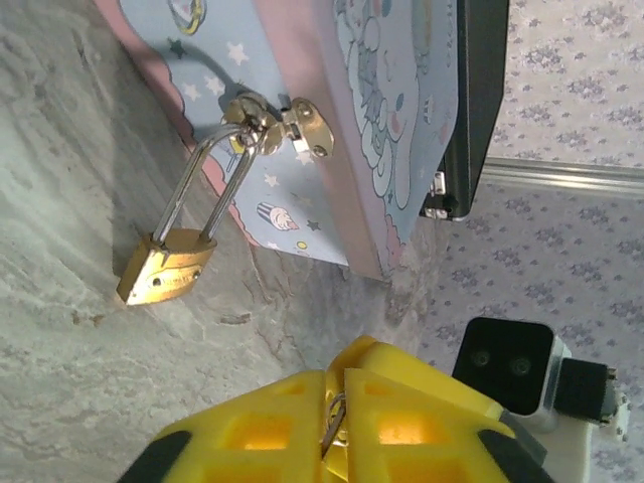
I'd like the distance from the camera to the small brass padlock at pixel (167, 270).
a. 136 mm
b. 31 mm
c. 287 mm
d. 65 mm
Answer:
a
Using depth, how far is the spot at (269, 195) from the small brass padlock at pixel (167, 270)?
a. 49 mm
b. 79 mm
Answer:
a
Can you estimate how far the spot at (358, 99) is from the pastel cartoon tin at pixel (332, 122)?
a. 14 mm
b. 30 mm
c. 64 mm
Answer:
a
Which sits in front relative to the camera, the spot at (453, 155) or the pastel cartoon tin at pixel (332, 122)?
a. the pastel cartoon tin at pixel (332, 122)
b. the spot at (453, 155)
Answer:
a
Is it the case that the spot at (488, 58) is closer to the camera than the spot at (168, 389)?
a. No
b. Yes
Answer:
a
